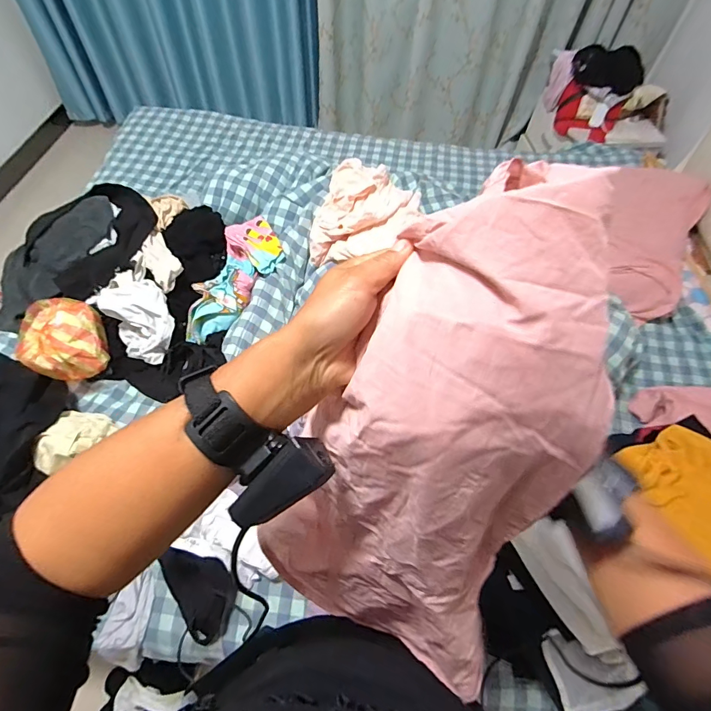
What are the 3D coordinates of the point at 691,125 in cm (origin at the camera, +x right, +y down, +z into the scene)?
(131.0, -89.6, 157.0)

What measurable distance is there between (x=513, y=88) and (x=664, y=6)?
603 millimetres

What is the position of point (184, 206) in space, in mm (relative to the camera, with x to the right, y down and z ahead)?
(-474, -411, 1113)

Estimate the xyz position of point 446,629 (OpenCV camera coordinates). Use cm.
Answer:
(7.6, 22.8, 33.5)

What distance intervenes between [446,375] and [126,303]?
2.946ft

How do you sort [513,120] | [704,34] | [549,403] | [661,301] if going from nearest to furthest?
[549,403]
[661,301]
[704,34]
[513,120]

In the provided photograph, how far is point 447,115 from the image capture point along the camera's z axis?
1989 mm

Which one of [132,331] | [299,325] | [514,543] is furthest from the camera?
[132,331]

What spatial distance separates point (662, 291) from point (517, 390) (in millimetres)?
1202

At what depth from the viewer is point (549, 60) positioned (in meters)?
1.799

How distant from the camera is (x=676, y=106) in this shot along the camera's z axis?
164.5 cm

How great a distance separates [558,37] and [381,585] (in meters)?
2.259

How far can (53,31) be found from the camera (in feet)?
6.593

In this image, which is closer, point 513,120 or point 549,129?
point 549,129

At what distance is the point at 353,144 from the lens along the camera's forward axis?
1.573 meters

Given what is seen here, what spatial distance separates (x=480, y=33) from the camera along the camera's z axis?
170.7 centimetres

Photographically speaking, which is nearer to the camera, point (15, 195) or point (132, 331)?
point (132, 331)

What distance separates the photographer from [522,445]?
226 millimetres

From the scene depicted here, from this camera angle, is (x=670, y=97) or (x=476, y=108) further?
(x=476, y=108)

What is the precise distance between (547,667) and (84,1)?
2960 mm

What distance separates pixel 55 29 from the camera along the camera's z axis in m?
2.003

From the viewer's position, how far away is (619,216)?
1.142 m

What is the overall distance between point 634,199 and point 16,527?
4.913ft
